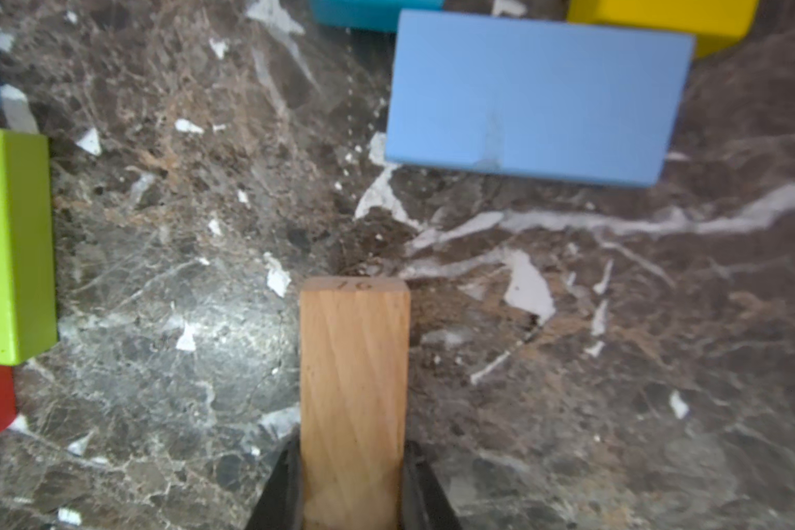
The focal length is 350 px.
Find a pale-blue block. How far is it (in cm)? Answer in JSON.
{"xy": [538, 99], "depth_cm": 7.7}
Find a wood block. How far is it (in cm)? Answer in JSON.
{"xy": [354, 310], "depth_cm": 7.5}
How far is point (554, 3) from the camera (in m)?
0.086
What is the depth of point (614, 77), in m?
0.074
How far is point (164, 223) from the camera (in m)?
0.102
